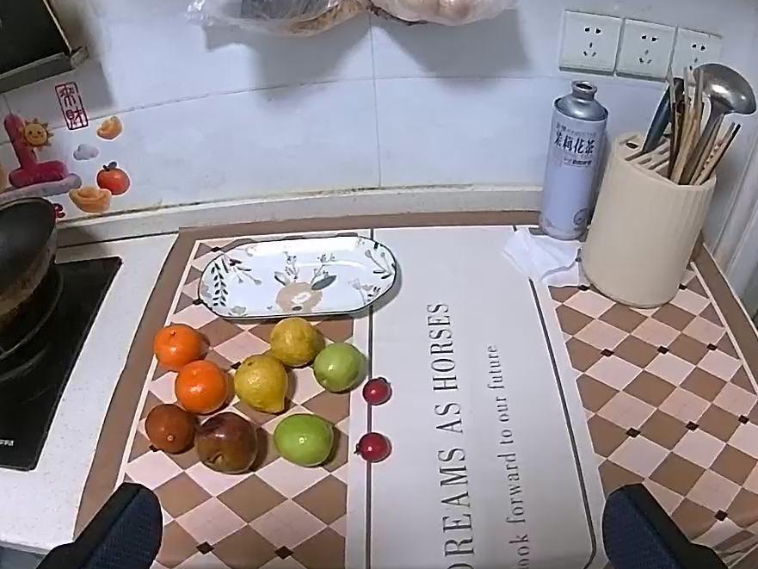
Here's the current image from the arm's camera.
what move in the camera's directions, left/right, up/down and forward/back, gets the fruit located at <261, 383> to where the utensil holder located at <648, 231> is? 0.469m right, 0.183m up, 0.024m forward
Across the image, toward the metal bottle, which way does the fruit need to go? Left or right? right
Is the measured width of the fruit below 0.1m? yes
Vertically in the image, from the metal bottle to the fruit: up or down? down
